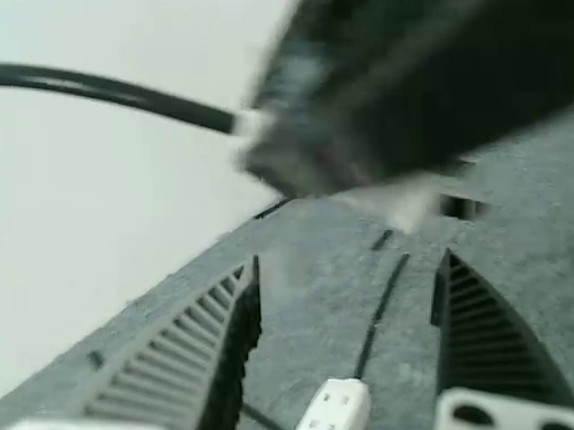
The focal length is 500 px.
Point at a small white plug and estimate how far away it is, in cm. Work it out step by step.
Location: (332, 411)
Opposite edges: (304, 413), (369, 413)
Apparent size = 369 - 304 = 65 px
Physical size ~ 4.0 cm
Depth = focal length * physical size / apparent size = 500 * 4.0 / 65 = 30.8 cm
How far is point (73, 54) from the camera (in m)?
0.413
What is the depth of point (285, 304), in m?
0.428
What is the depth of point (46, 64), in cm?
40.3
